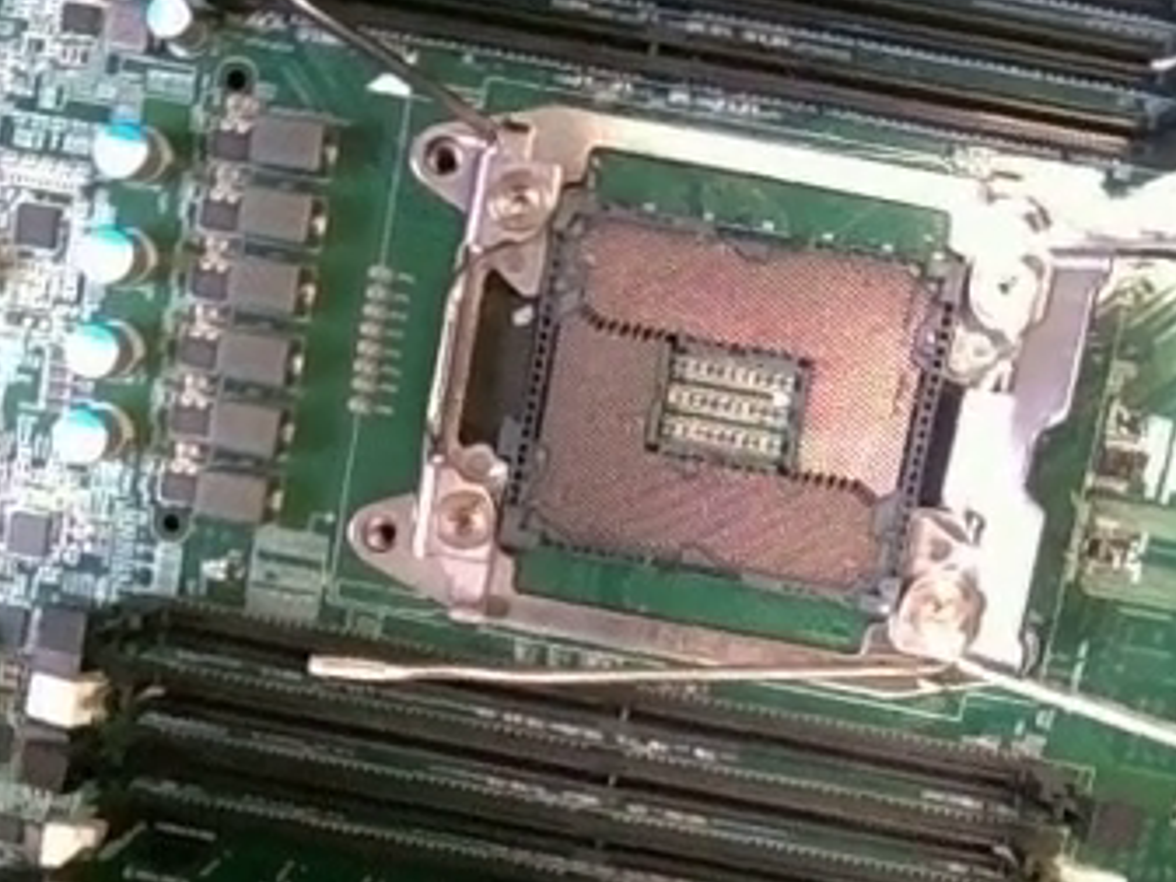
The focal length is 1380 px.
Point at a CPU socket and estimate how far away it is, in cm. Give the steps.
Position in the image: (687, 397)
Endpoints: (443, 354), (1030, 451)
Size in the image = √((1030 − 443)² + (451 − 354)²) = 595 px
Actual size ≈ 8.5 cm
Depth = focal length × actual size / size in the image = 1380 × 8.5 / 595 = 19.7 cm
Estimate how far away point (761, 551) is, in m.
0.203
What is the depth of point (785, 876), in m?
0.207
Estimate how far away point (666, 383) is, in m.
0.202
